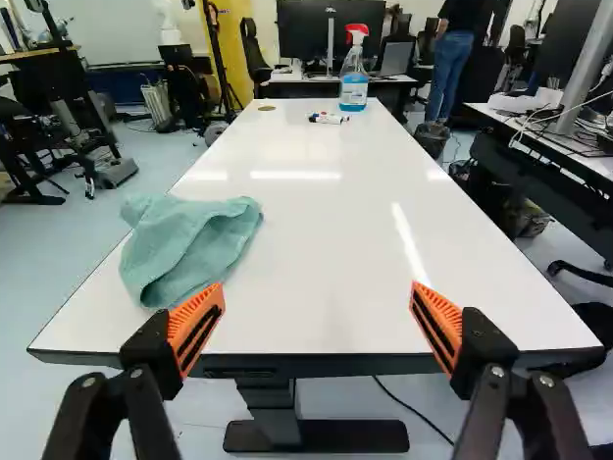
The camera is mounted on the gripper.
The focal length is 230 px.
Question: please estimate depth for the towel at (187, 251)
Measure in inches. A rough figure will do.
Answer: approx. 11 in

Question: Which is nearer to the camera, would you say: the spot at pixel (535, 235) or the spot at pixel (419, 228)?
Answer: the spot at pixel (419, 228)

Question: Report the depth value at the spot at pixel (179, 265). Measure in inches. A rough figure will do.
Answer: approx. 11 in

